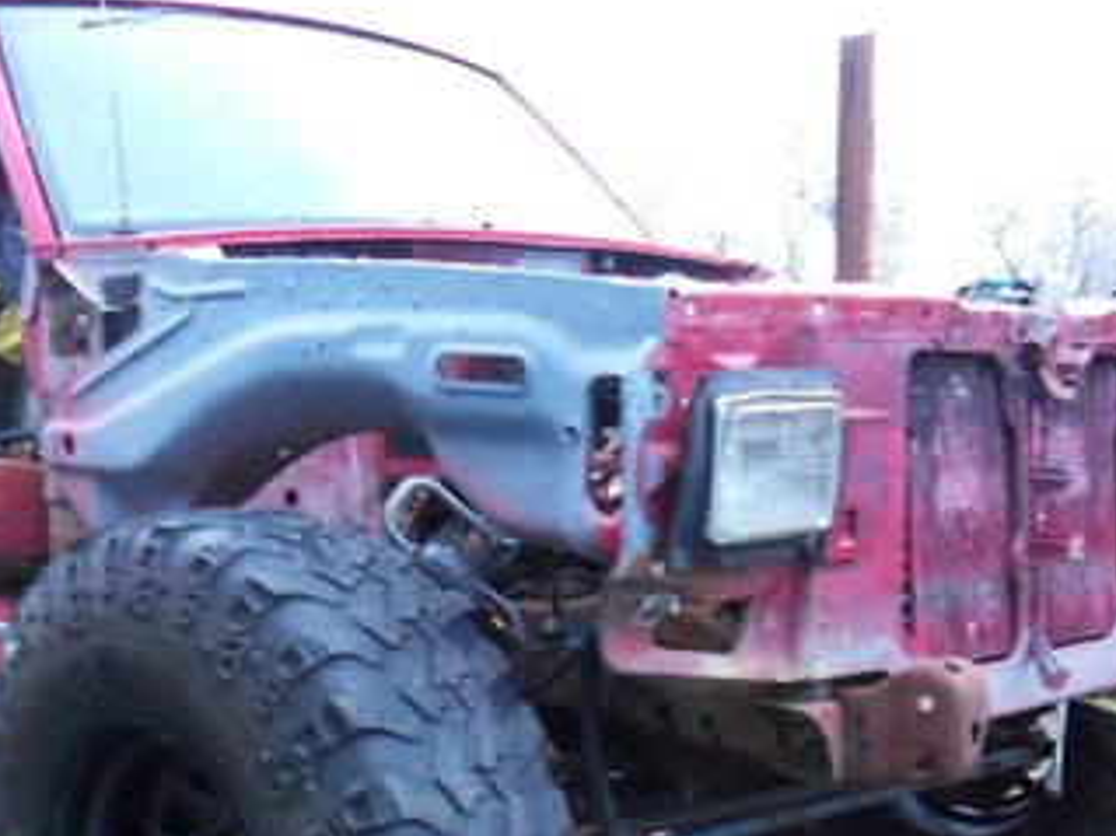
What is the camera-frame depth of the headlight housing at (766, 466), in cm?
160.0
